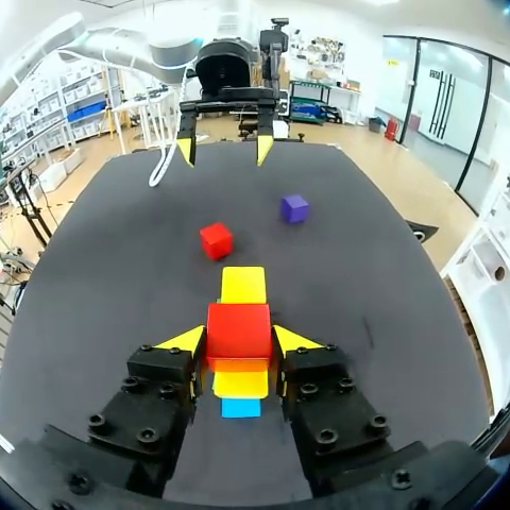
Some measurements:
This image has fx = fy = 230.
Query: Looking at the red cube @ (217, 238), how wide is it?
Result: 3.6 cm.
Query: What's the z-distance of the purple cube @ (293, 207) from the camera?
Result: 31.8 cm.
